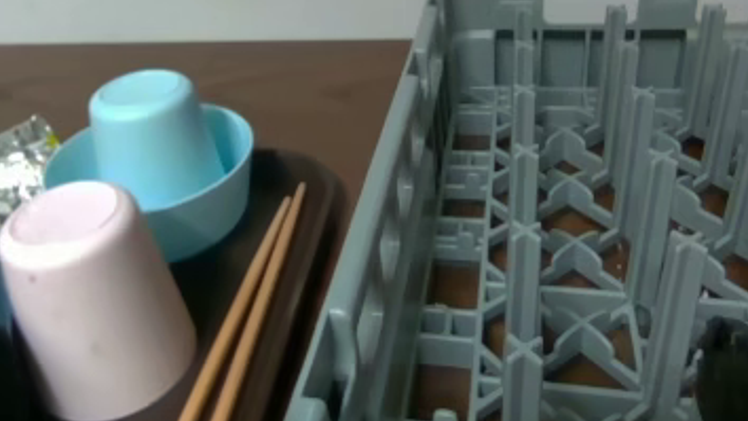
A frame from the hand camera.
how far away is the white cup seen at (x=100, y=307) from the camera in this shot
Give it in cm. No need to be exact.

About 27 cm.

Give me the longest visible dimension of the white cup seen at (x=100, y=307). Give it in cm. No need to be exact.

About 10 cm.

